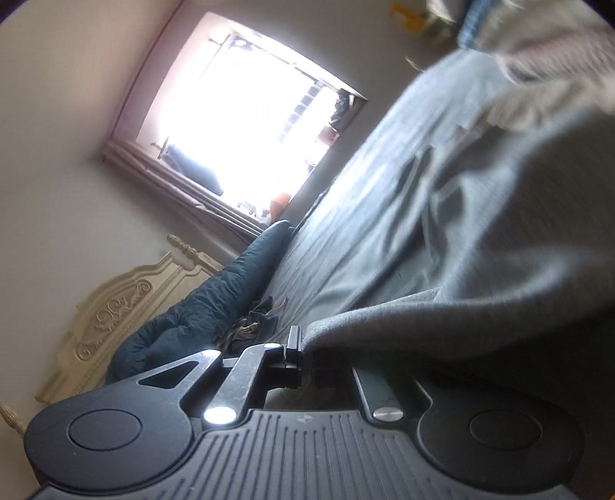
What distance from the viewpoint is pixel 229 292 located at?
1.164 metres

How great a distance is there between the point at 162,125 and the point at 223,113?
0.628 m

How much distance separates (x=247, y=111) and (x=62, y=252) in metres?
1.979

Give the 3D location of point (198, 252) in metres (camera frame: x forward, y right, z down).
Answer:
(2.023, -0.794, -0.098)

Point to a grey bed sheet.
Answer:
(346, 231)

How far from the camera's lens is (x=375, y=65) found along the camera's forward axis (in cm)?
164.6

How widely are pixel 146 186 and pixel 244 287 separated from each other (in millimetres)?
1692

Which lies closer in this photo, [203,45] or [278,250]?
[278,250]

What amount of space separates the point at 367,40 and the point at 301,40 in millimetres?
483

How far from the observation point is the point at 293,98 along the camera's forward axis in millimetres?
2362

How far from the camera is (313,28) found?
157.6cm

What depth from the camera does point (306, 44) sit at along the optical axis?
1658 mm

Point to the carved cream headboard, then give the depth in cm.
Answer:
[115, 308], 132.8 cm

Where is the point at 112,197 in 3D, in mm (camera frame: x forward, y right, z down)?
(1982, -1639, -582)

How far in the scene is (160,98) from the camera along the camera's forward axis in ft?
6.805

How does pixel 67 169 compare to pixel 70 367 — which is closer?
pixel 70 367

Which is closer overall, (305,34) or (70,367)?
(70,367)

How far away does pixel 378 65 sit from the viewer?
1644mm

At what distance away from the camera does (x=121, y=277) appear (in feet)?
4.728
